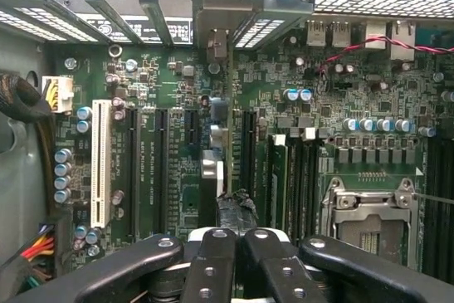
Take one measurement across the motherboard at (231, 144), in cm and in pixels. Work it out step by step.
Actual size ≈ 28.1 cm
Opposite edges: (58, 144), (438, 146)
Size in pixels = √((438 - 58)² + (146 - 144)²) = 380 px
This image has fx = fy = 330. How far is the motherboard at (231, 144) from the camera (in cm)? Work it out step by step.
Distance = focal length · actual size / size in pixels = 330 · 28.1 / 380 = 24.4 cm
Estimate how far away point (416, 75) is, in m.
0.246
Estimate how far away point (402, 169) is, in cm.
24.7
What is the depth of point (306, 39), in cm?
22.7
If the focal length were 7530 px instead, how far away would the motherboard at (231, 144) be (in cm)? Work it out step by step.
Distance = focal length · actual size / size in pixels = 7530 · 28.1 / 380 = 556.8 cm
